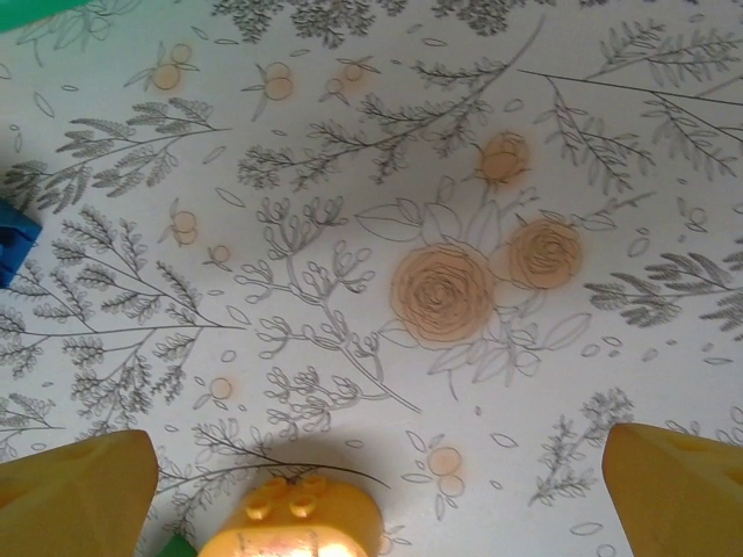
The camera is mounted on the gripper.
Q1. If a vertical crop line were drawn between the orange-yellow lego near x=300, y=523 and the blue lego near x=13, y=246, which side, left or right, should you keep to retain the blue lego near x=13, y=246?
[A] right
[B] left
A1. B

Q2. Setting something down next to the blue lego near x=13, y=246 but not between the orange-yellow lego near x=300, y=523 and the blue lego near x=13, y=246, which side of the blue lego near x=13, y=246 should it go, right or left?
[A] right
[B] left
A2. B

Q3. Reading the picture upward from its lower edge, which comes last, the blue lego near x=13, y=246 or the orange-yellow lego near x=300, y=523?
[A] the orange-yellow lego
[B] the blue lego
A3. B

